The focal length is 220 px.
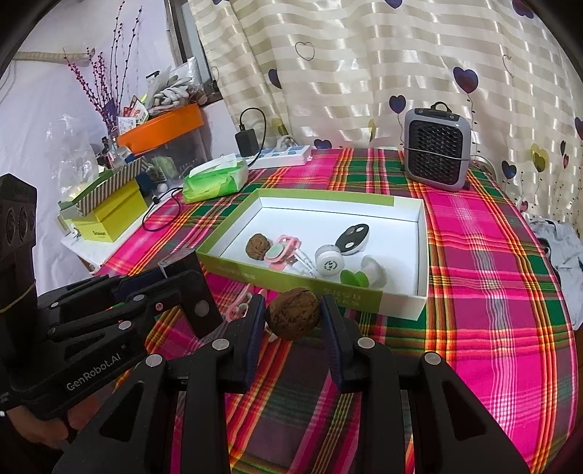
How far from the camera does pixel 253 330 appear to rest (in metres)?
0.089

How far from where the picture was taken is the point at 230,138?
0.627 meters

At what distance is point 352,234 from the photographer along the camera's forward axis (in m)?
0.237

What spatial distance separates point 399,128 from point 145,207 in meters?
0.668

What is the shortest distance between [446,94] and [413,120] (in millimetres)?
216

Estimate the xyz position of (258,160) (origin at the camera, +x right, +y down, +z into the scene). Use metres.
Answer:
(-0.076, -0.200, 0.507)

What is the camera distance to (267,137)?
1.832 ft

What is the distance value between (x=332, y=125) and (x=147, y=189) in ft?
1.876

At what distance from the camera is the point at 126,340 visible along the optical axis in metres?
0.071

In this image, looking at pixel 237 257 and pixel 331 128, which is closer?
pixel 237 257

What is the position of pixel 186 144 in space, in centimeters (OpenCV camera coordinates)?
(-31.0, -29.5, 56.8)

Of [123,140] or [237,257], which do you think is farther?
[123,140]

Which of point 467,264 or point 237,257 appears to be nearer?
point 467,264

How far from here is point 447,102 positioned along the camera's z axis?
33.8 centimetres

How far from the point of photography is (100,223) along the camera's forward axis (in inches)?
14.85

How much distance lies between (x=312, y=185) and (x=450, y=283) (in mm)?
281

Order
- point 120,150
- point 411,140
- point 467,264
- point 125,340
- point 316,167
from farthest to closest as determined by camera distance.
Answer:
1. point 120,150
2. point 316,167
3. point 411,140
4. point 467,264
5. point 125,340

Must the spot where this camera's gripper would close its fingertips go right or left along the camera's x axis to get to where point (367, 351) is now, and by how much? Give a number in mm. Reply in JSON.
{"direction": "right", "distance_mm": 27}

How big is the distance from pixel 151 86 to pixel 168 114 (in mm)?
110

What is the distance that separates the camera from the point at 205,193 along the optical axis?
16.40 inches

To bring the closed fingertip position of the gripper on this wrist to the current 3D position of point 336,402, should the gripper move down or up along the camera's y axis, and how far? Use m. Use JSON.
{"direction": "down", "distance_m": 0.080}

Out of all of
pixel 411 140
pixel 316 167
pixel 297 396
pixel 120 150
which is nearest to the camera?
pixel 297 396

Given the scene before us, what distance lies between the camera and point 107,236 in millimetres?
403

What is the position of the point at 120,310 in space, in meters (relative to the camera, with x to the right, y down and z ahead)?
(-0.088, 0.034, 0.088)

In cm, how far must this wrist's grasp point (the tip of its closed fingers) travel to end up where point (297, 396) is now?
8.0

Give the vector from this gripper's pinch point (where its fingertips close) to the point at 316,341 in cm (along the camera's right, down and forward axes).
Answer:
(2.1, 4.5, 4.7)

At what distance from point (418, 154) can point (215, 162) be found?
38.4cm
